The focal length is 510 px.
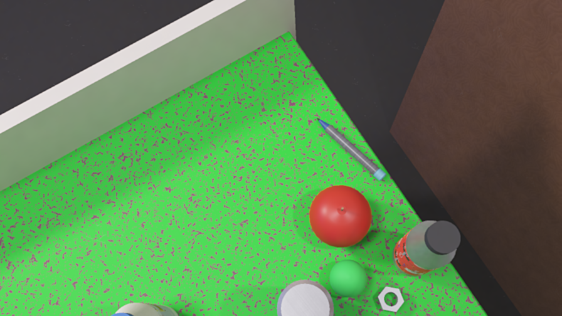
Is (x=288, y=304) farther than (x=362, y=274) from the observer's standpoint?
No

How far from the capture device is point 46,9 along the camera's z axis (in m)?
1.876

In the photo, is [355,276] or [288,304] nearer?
[288,304]

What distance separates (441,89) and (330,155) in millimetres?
627

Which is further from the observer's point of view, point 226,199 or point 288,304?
point 226,199

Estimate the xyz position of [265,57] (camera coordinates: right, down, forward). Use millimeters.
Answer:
(-21, -139, 707)

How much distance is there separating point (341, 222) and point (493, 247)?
0.991 meters

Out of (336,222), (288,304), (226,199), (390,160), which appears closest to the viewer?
(288,304)

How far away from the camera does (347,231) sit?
56.9 centimetres

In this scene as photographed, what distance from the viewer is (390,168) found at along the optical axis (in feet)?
5.337

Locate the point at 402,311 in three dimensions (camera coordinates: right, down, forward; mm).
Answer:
(142, 179, 598)

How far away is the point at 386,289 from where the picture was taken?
1.947 feet

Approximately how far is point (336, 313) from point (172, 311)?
0.192 meters

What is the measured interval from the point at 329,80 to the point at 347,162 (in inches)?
43.66

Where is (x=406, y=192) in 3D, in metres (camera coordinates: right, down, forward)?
(0.392, 0.108, 1.600)

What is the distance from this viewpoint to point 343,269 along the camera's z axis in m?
0.577

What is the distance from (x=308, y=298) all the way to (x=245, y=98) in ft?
1.010

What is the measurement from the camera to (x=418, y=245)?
0.499 m

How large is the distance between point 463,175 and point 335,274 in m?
0.857

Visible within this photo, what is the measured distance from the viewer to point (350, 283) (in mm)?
570

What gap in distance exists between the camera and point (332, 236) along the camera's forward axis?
57.3 cm

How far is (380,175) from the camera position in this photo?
2.087 feet

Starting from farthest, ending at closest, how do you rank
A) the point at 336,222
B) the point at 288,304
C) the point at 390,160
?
the point at 390,160, the point at 336,222, the point at 288,304
